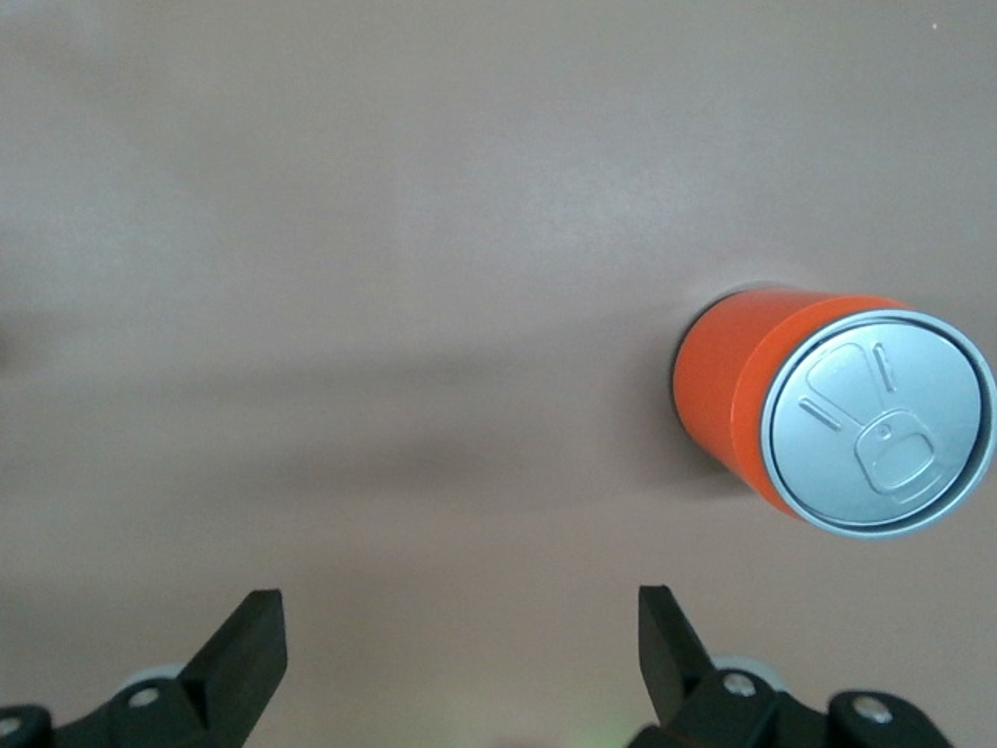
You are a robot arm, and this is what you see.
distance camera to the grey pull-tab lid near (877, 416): 416 millimetres
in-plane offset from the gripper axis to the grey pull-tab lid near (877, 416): right by 274 millimetres, up by 2 millimetres
